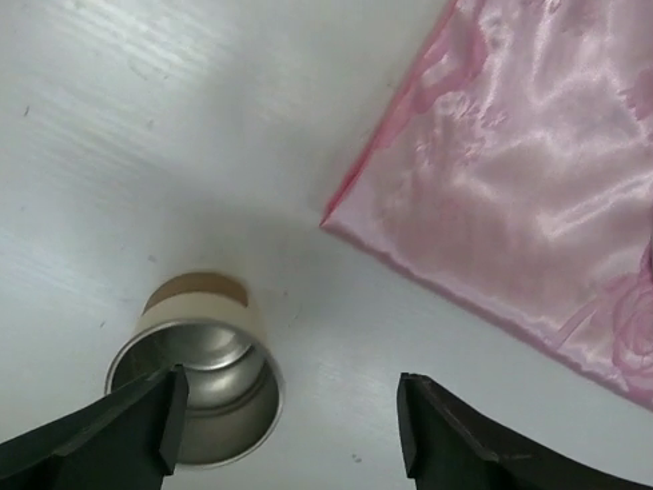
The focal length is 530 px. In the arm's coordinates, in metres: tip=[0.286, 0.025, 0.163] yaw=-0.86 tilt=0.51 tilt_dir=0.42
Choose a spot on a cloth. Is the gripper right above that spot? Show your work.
Cloth: at (506, 179)
Where the gripper would land: (256, 247)
Offset right in the image: about 0.138 m
Offset up in the image: about 0.037 m
Image right, in the arm's axes = (cos(yaw), sin(yaw)) = (cos(-0.86), sin(-0.86)) = (0.652, -0.758)
Image up, in the arm's axes = (-sin(yaw), cos(yaw)) = (0.758, 0.652)
Move = offset right * image right + offset up * image up = 0.138 * (0.652, -0.758) + 0.037 * (0.758, 0.652) = (0.118, -0.080) m
New position = tip + move = (0.286, 0.025) + (0.118, -0.080) = (0.404, -0.055) m
Length of the move = sqrt(0.118^2 + (-0.080)^2) = 0.143 m
Lined up (within 0.02 m)? 0.143 >= 0.02, so no
